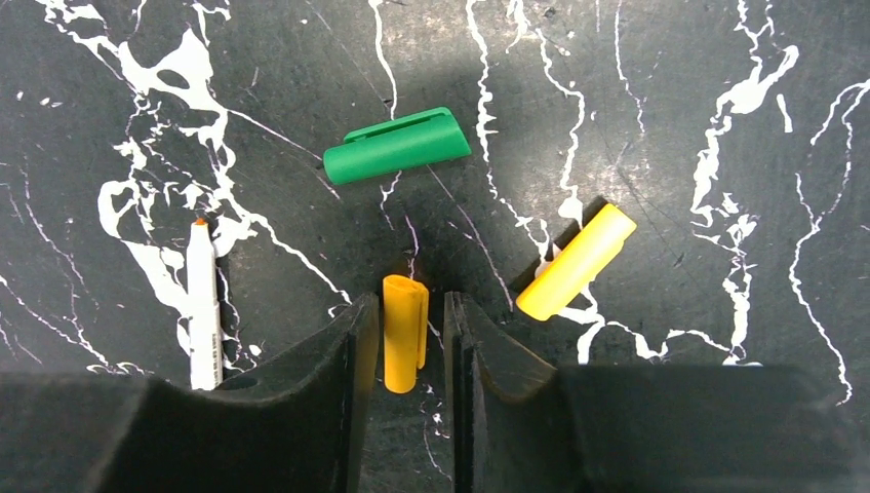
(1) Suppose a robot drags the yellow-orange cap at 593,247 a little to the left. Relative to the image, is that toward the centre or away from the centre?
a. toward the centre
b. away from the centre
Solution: a
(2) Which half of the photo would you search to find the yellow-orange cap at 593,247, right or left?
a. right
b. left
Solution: a
